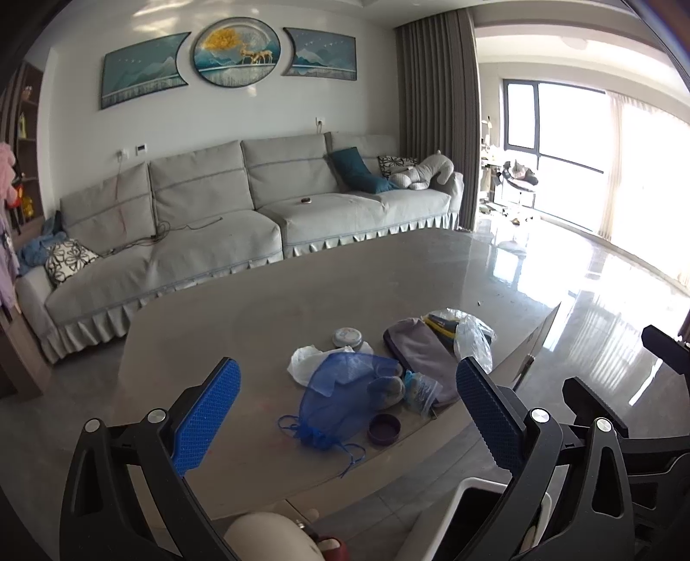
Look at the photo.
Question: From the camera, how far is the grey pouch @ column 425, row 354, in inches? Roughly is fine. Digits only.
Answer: 17

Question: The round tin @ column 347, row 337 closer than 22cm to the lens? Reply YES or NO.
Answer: NO

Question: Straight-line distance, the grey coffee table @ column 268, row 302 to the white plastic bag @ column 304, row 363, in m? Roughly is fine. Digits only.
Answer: 0.25

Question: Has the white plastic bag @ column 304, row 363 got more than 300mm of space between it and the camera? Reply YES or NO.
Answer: YES

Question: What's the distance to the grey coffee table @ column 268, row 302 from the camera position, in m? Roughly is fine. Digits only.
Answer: 0.63

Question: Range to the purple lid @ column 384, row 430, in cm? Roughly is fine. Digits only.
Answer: 33

